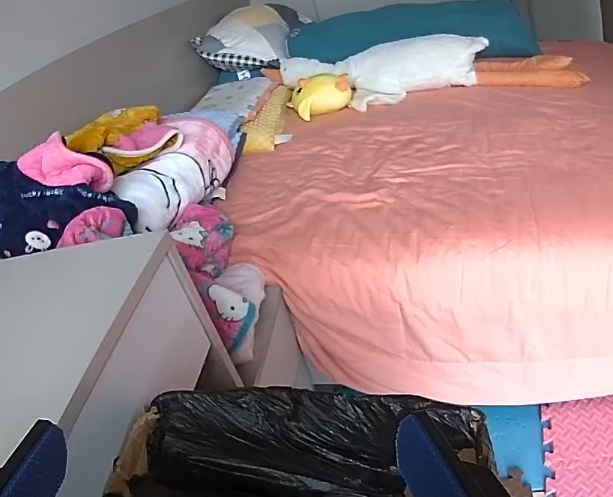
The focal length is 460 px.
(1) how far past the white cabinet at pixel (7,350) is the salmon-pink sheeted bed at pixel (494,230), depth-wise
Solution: By about 45.4 cm.
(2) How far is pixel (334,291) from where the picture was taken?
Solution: It's roughly 89.4 cm from the lens.
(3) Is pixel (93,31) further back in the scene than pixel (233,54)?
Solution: no
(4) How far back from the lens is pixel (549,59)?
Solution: 136.9 cm, roughly.
